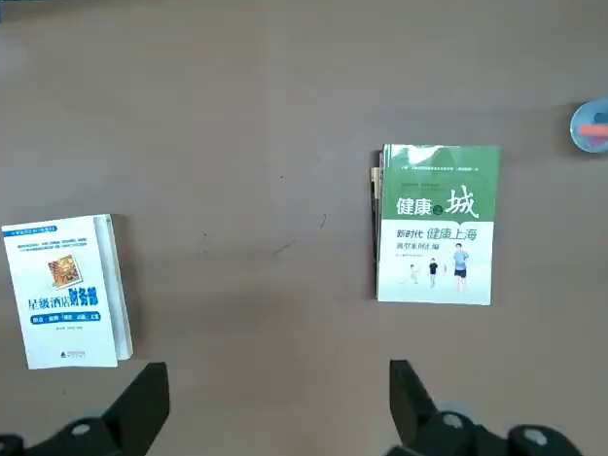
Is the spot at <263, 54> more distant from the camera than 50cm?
yes
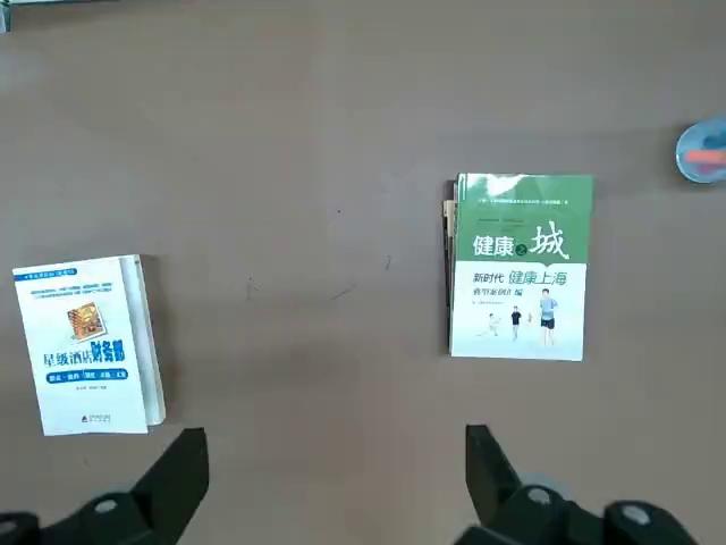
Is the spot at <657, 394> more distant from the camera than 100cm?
no
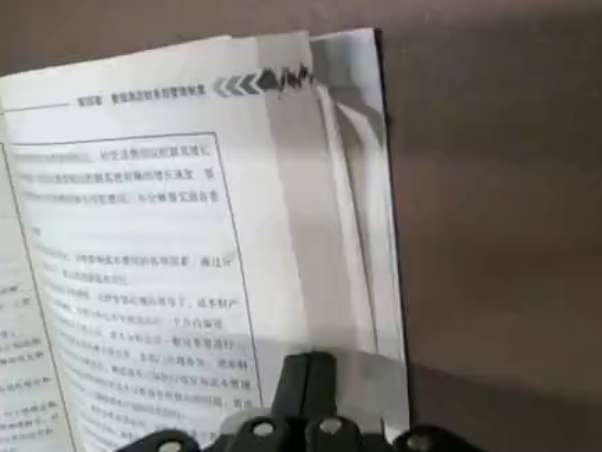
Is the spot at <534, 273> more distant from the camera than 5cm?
yes
